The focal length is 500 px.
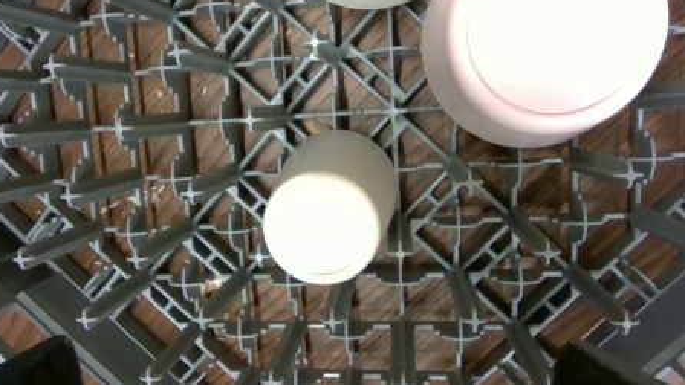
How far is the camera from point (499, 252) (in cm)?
33.5

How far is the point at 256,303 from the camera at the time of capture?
371mm

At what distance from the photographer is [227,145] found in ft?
1.139

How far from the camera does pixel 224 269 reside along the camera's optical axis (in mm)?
357

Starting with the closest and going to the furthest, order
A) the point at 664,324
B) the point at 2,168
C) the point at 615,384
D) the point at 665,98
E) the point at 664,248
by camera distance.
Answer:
the point at 615,384, the point at 665,98, the point at 664,324, the point at 664,248, the point at 2,168

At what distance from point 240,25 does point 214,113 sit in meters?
0.064

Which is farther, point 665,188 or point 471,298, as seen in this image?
point 665,188

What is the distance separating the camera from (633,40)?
0.749 feet

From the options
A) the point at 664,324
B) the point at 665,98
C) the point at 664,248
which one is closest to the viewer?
the point at 665,98

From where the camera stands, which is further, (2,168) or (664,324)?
(2,168)

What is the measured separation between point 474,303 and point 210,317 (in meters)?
0.153

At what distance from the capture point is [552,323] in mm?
348

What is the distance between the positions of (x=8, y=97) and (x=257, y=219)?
209 mm

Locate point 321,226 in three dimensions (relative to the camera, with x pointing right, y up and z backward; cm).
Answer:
(-1.0, -1.6, -23.6)

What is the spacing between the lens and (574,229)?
32.2 cm

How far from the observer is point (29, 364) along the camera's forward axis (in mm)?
77

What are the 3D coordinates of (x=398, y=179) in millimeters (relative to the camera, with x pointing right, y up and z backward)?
(36, 9, -330)

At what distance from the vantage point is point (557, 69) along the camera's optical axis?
231 mm

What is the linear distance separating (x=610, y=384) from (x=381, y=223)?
16.6 centimetres

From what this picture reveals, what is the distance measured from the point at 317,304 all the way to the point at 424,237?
0.091 metres

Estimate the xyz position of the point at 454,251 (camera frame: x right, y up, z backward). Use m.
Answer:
(0.074, -0.039, -0.336)

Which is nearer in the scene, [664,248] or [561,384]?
[561,384]
